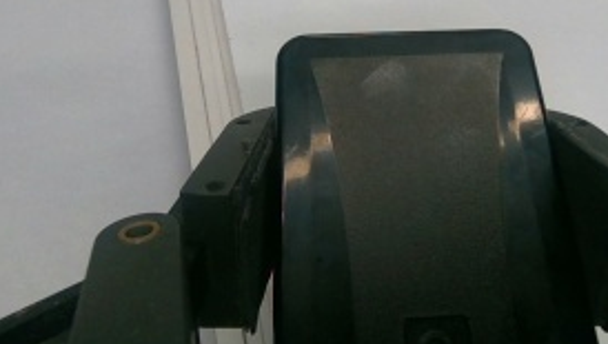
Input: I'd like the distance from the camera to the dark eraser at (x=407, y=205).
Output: 7.5 cm
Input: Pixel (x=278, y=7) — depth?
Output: 16.7 cm
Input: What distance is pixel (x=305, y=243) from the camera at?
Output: 7.6 cm
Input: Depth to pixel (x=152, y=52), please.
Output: 17.0 cm
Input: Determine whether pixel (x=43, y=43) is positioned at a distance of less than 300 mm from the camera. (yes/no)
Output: Yes
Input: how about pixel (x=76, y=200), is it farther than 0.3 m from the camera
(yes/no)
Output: No
